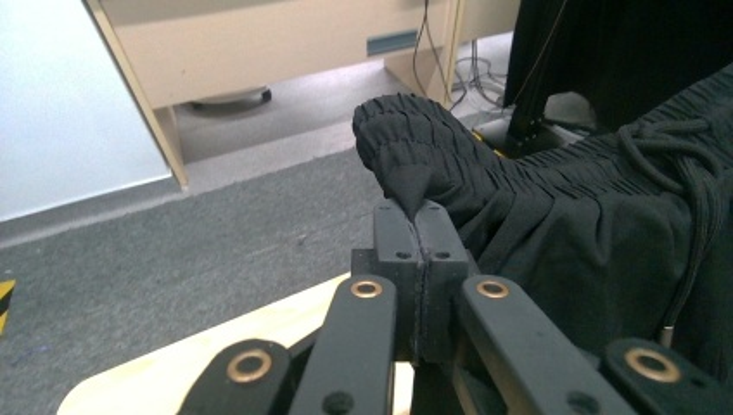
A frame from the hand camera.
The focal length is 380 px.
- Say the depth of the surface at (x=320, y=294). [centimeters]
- Roughly 39.9 cm.
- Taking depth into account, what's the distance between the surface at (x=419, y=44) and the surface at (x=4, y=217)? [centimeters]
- I get 153.4 cm.
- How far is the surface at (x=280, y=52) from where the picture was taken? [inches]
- The surface at (x=280, y=52) sits about 48.8 in away.
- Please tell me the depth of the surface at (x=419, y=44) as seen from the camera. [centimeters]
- Somewhere near 144.9 cm.
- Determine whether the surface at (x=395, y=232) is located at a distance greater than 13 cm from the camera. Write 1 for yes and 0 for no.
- 0
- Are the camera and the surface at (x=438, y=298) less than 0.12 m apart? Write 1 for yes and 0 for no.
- 1
